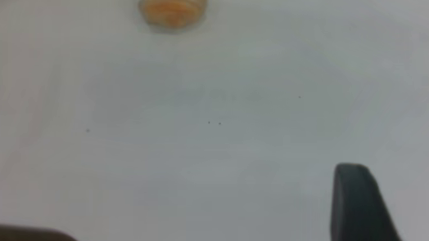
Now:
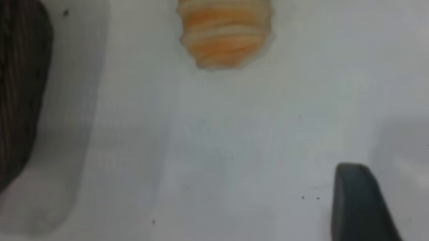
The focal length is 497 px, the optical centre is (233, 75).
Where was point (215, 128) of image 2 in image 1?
[152, 70]
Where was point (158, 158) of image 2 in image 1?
[102, 86]
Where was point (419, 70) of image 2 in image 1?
[299, 52]
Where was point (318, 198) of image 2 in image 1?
[219, 124]
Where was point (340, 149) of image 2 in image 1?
[241, 94]
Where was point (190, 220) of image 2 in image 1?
[119, 131]
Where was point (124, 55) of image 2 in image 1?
[90, 13]
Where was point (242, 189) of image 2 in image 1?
[165, 113]
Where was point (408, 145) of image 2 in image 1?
[286, 96]
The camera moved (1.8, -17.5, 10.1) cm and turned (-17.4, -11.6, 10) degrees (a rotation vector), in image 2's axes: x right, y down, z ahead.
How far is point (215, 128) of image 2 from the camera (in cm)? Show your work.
Same point in image 1: (152, 70)
Lens distortion: small
With the camera's turn undone = (152, 70) rotated by (17.4, 11.6, -10) degrees = (239, -79)
Parallax in y = -79 - 128 = -207 px
Pixels from centre = -79 - 75 = -154 px
Depth = (focal length * move down - pixels from centre * move ahead) / parallax = (497 * (-17.5) - (-154) * 10.1) / (-207) = (-8697.5 - (-1555.4)) / (-207) = -7142.1 / (-207) = 34.5 cm
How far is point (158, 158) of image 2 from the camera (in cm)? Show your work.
Same point in image 1: (102, 86)
Lens distortion: small
With the camera's turn undone = (102, 86) rotated by (17.4, 11.6, -10) degrees = (194, -52)
Parallax in y = -52 - 158 = -210 px
Pixels from centre = -52 - 75 = -127 px
Depth = (focal length * move down - pixels from centre * move ahead) / parallax = (497 * (-17.5) - (-127) * 10.1) / (-210) = (-8697.5 - (-1282.7)) / (-210) = -7414.8 / (-210) = 35.3 cm
